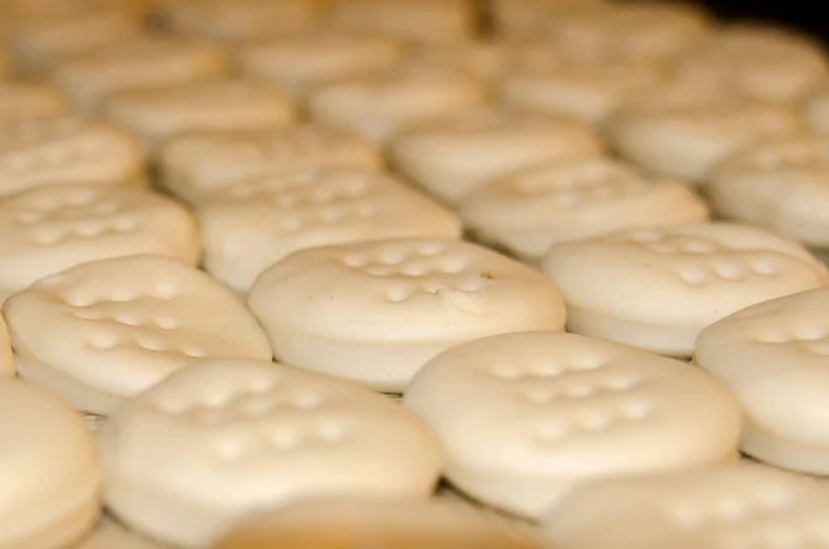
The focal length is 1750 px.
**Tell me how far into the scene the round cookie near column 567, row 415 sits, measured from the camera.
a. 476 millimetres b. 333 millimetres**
b.

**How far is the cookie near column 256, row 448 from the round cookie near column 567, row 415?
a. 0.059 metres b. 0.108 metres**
a.

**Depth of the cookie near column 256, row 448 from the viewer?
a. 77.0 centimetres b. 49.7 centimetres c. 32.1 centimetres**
c.

